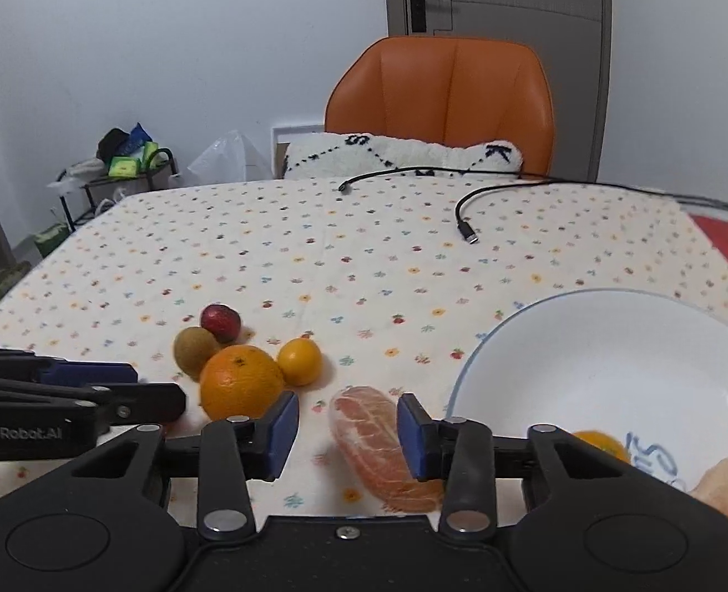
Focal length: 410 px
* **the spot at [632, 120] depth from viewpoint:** 116.8 cm
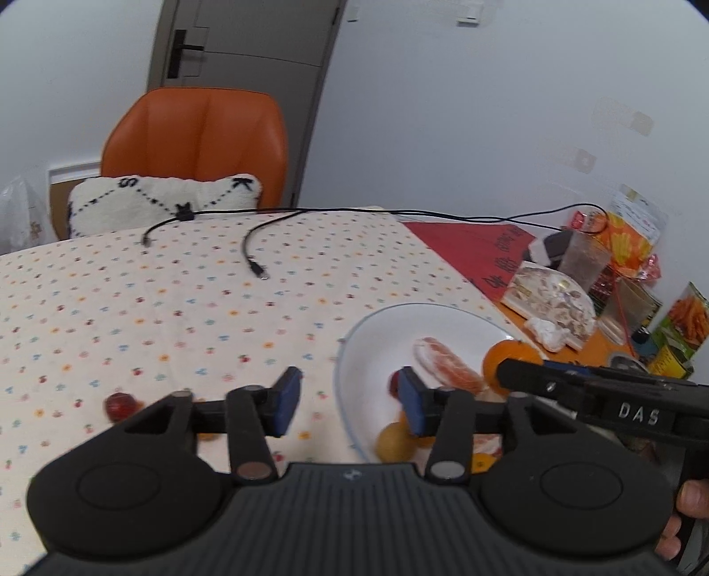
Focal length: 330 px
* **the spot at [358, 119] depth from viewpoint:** 130.8 cm
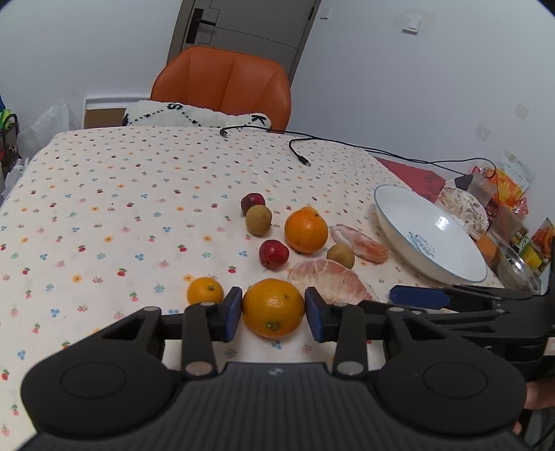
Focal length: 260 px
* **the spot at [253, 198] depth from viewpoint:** 25.7 cm
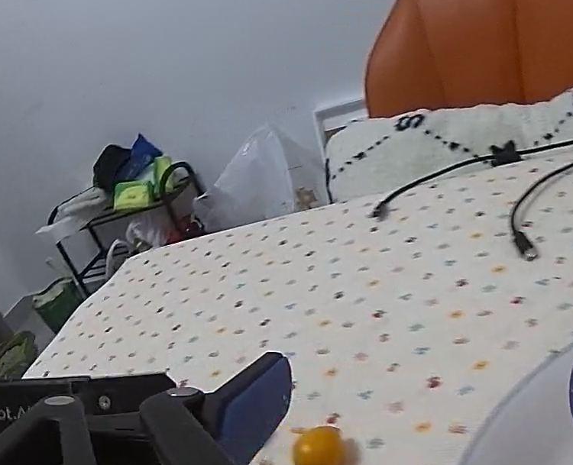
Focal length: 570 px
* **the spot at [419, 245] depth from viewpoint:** 40.9 cm
